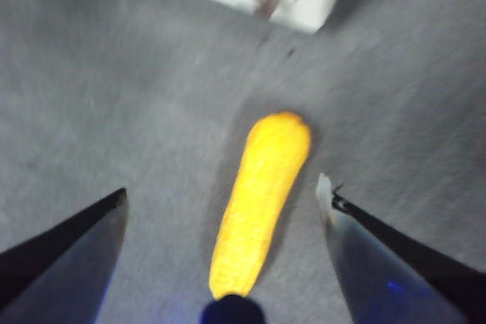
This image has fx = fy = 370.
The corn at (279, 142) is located 5.3 inches from the end effector's fingertips.
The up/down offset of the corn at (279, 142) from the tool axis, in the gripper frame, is 1.3 inches down.
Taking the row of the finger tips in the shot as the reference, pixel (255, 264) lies below it.
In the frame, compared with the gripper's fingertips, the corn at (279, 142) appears higher.
